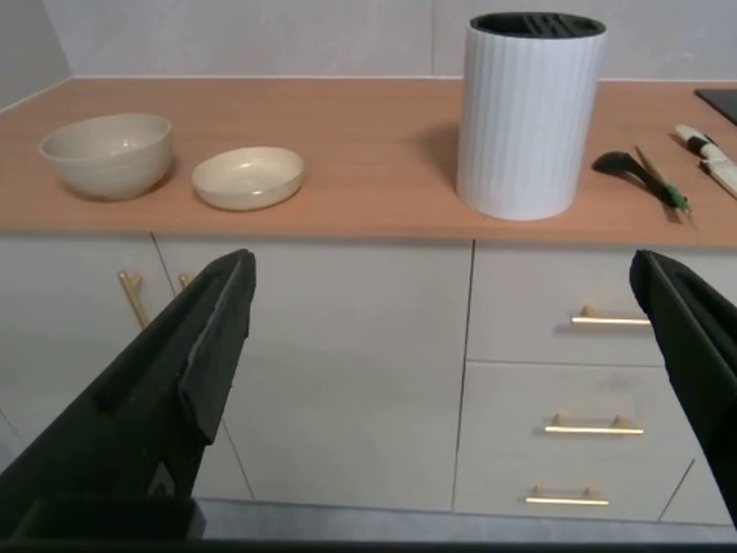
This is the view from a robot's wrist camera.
- closer: the spot at (410, 486) or the spot at (267, 251): The spot at (267, 251)
- depth to the spot at (478, 429): 0.74 m
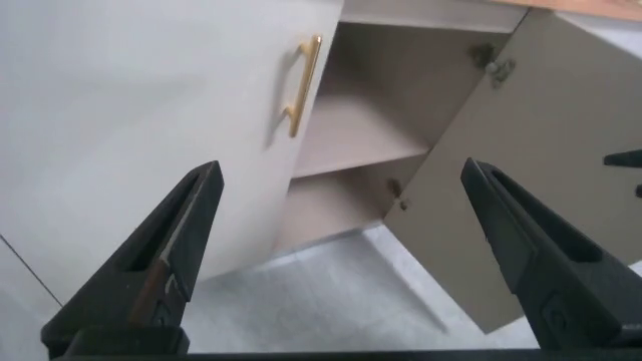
- closer: the spot at (346, 62) or the spot at (226, 92): The spot at (226, 92)
- depth to the spot at (634, 100): 0.45 m
